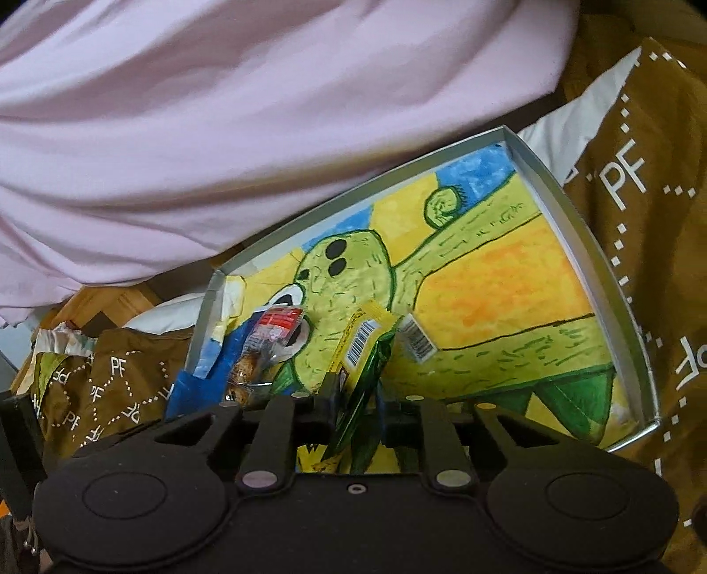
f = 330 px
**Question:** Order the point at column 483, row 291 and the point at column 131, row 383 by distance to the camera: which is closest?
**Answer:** point at column 483, row 291

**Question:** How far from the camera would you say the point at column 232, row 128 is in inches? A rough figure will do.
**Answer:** 11

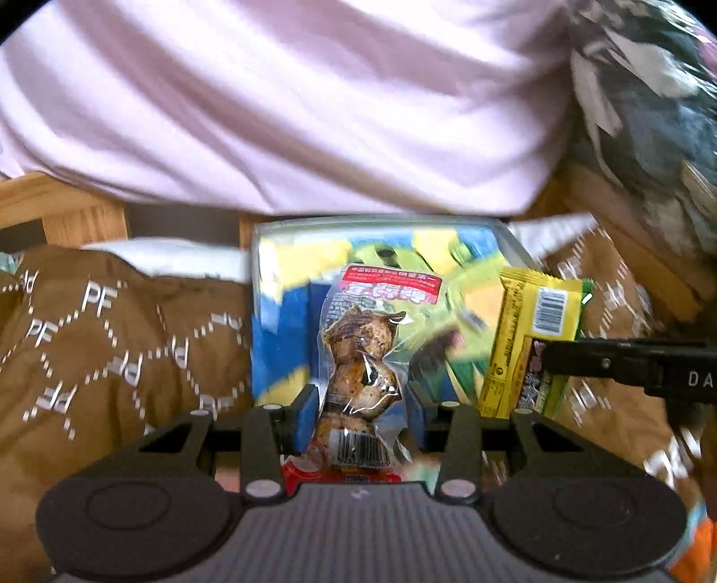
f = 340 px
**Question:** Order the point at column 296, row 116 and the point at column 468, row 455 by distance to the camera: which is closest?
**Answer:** point at column 468, row 455

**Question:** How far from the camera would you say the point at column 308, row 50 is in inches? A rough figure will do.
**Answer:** 11

